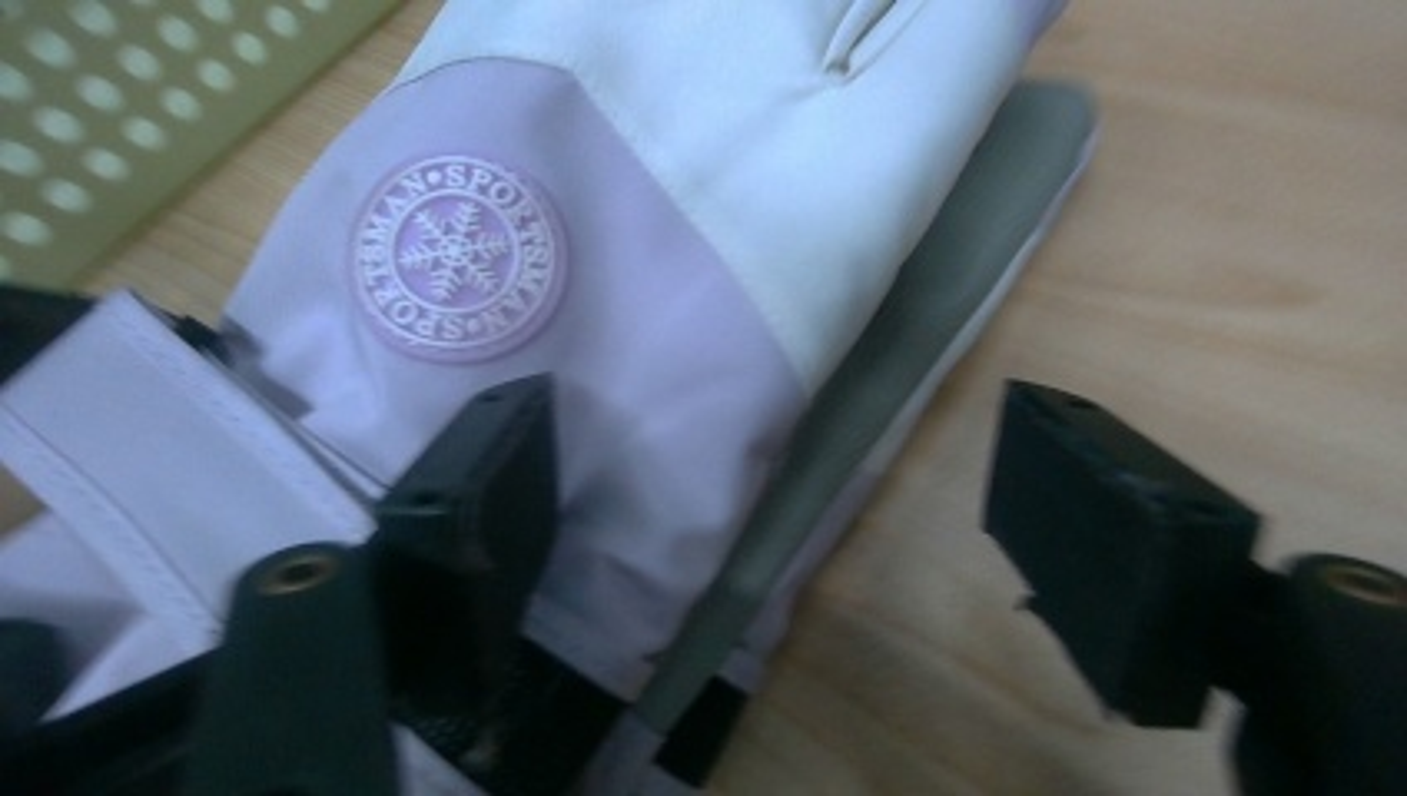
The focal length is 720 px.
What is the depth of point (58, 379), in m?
0.101
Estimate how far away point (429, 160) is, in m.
0.092
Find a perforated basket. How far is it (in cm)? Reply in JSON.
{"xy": [134, 101], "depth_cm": 22.4}
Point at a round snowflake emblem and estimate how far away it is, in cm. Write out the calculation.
Pixel: (456, 257)
Opposite edges: (350, 260), (565, 260)
Size in the image = 565 - 350 = 215 px
Real size: about 2.7 cm
Depth = focal length * real size / size in the image = 720 * 2.7 / 215 = 9.0 cm
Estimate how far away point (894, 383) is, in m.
0.132
